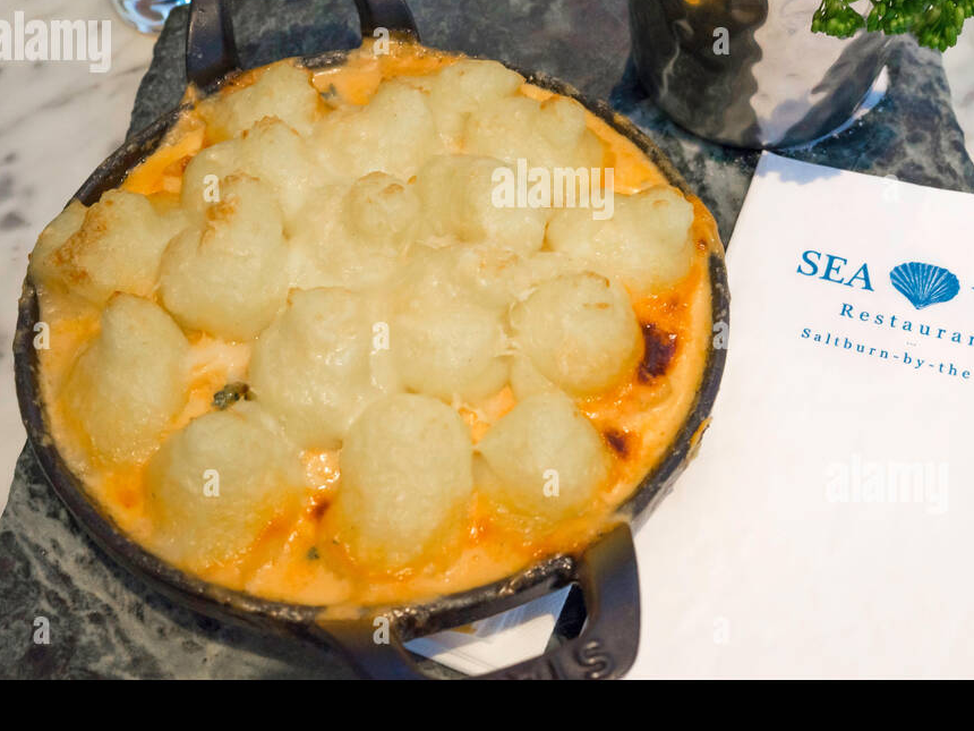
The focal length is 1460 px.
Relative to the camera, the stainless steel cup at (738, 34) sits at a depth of 37.7 cm.
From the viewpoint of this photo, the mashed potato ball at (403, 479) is 29.6 cm away.
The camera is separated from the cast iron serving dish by 29.0 cm.
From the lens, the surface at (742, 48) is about 38.1 cm away.
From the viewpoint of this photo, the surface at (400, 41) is 38.5 cm away.
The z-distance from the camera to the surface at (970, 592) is 33.1 cm.
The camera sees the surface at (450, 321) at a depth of 31.5 cm.
